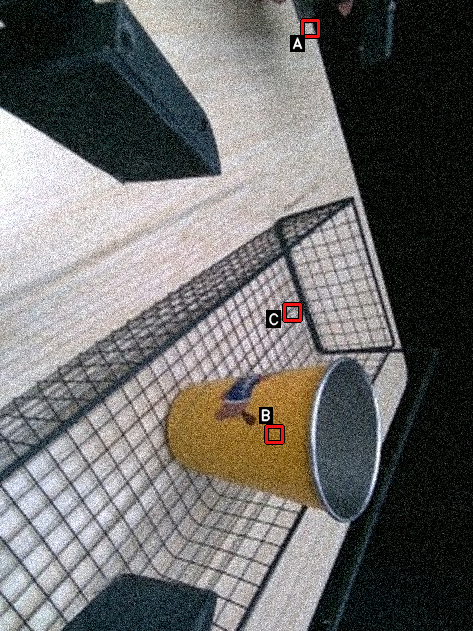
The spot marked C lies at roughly 0.414 m from the camera.
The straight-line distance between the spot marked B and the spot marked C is 0.215 m.
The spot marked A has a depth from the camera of 0.505 m.
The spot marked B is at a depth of 0.211 m.
